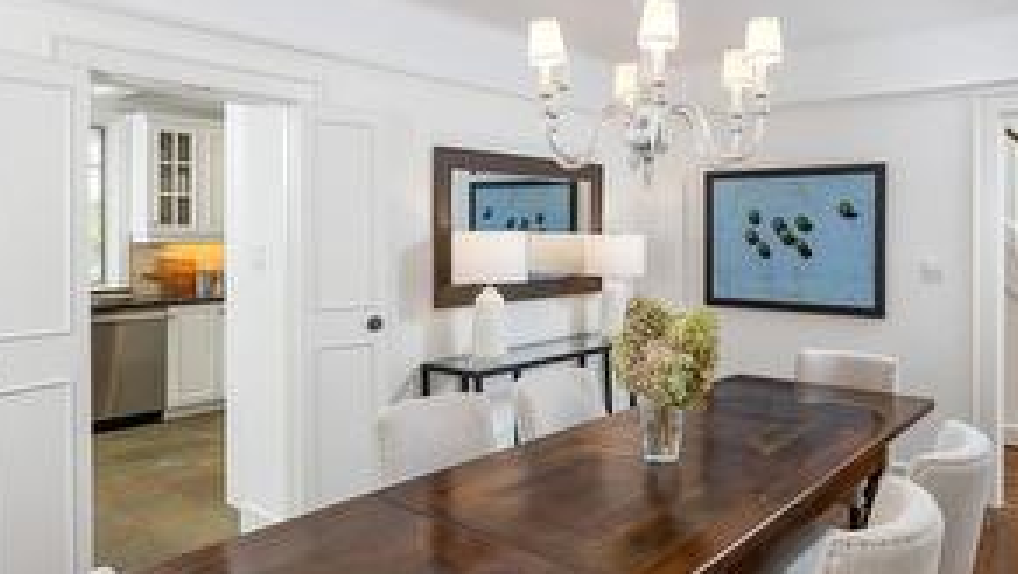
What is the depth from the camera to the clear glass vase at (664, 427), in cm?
217.2
